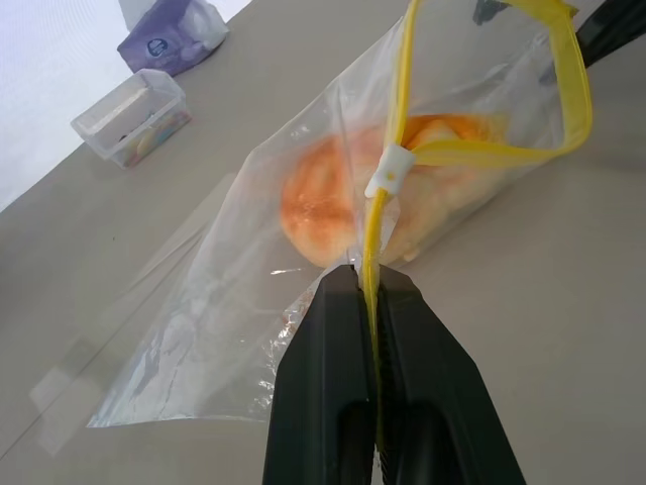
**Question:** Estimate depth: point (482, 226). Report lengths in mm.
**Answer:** 155 millimetres

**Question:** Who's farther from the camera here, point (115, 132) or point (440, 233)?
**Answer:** point (115, 132)

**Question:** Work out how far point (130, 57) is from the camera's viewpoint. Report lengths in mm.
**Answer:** 545 millimetres

